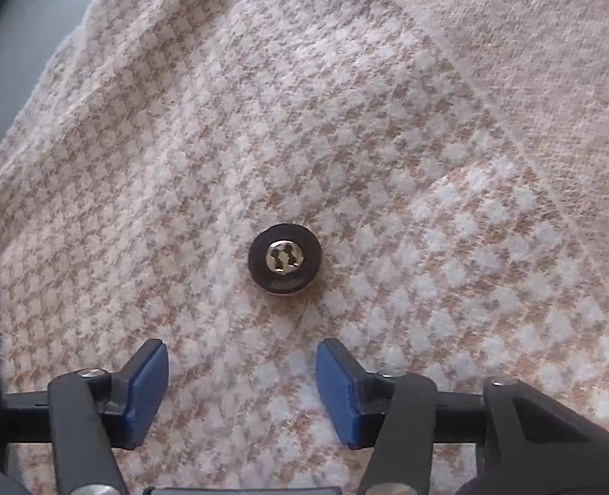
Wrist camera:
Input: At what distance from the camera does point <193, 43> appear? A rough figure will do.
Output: 26 cm
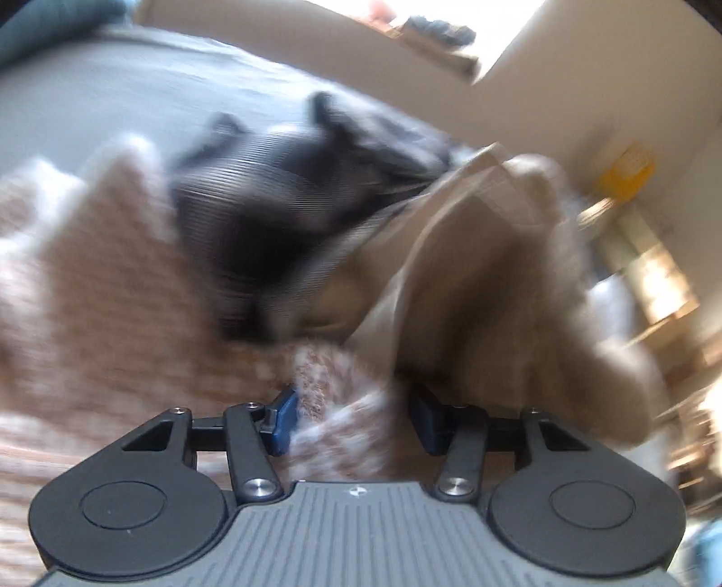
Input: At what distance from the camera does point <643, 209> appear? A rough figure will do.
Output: 115 cm
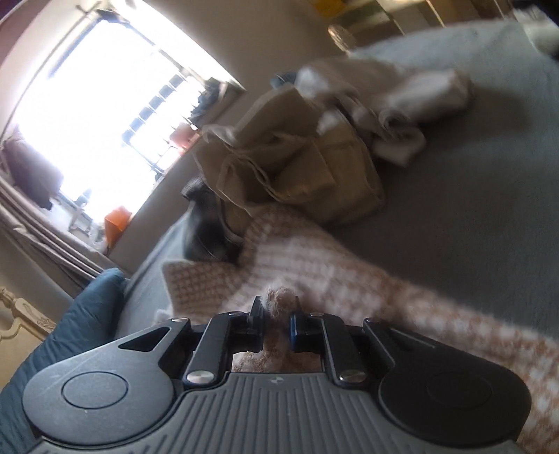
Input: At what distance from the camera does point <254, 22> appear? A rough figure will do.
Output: 118 cm
